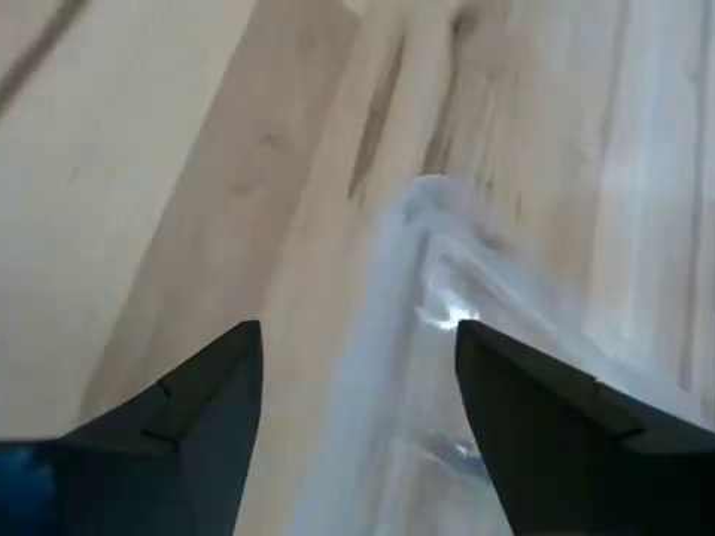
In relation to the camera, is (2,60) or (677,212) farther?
(677,212)

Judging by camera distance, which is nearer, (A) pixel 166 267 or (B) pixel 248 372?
(B) pixel 248 372

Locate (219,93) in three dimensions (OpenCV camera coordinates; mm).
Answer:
(-50, -63, 171)

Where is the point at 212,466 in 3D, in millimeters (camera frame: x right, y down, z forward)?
(-21, 28, 68)

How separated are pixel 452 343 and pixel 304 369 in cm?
7.5

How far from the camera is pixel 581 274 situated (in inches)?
11.16

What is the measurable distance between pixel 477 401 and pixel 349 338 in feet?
0.31

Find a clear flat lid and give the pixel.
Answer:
(429, 364)

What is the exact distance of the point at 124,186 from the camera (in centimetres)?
14.8

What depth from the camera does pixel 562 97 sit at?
0.970ft

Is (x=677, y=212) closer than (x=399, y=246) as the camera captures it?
No

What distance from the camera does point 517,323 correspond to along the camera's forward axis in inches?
9.75

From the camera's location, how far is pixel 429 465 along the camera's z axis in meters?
0.20

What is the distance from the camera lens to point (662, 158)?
35.6 cm

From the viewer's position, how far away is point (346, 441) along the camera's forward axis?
0.601ft

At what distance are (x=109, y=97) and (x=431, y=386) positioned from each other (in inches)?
6.48

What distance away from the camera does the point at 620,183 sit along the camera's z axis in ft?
1.05

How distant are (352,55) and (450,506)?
19.7 centimetres
